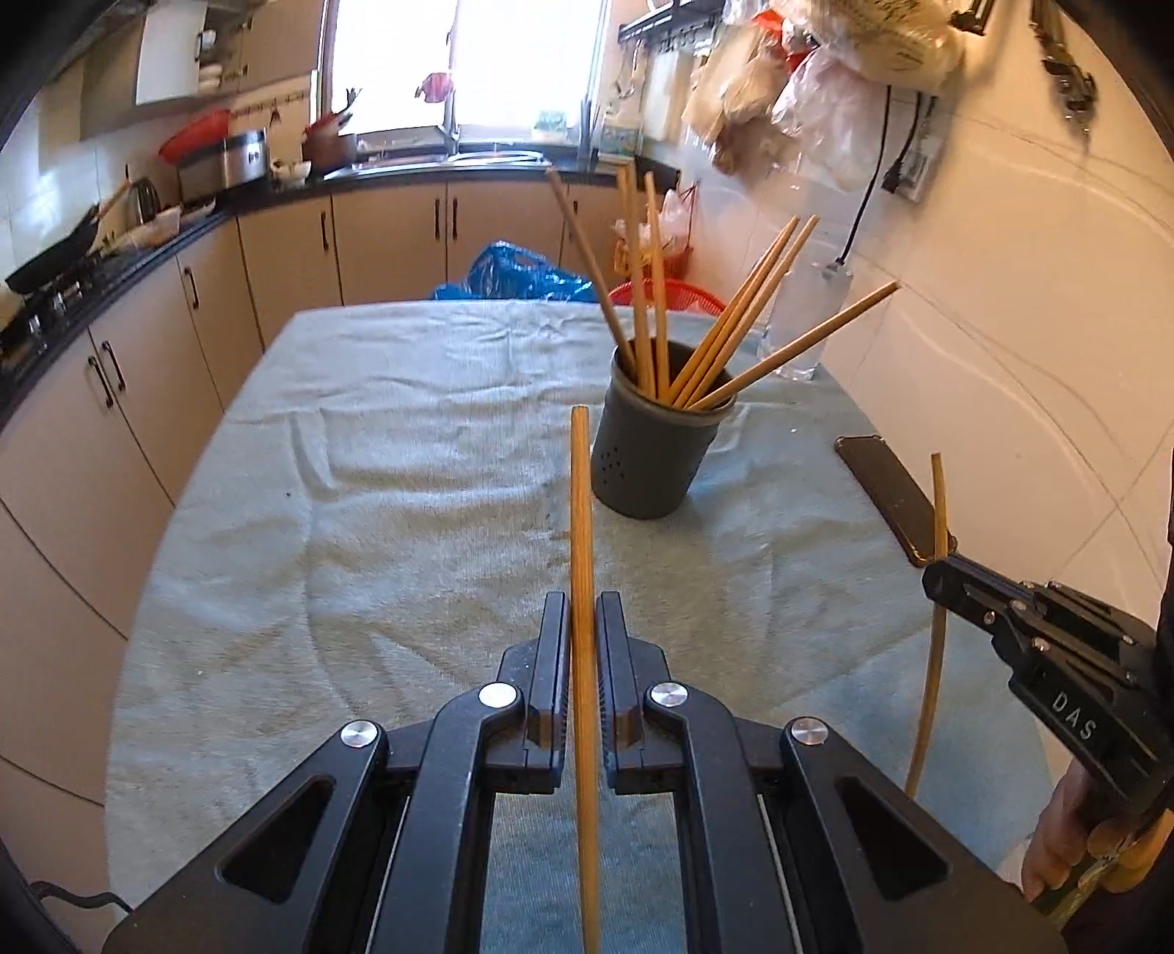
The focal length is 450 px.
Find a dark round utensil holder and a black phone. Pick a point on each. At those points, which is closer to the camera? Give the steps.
Dark round utensil holder: at (650, 448), depth: about 26.9 cm
Black phone: at (870, 459), depth: about 40.1 cm
Compare the depths: 26.9 < 40.1
Closer: dark round utensil holder
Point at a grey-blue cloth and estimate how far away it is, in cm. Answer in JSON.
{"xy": [368, 528], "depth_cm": 27.4}
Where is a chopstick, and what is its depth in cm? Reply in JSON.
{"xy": [748, 379], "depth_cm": 22.6}
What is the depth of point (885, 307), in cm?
53.9
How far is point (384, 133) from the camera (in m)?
1.27
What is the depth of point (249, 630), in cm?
20.6
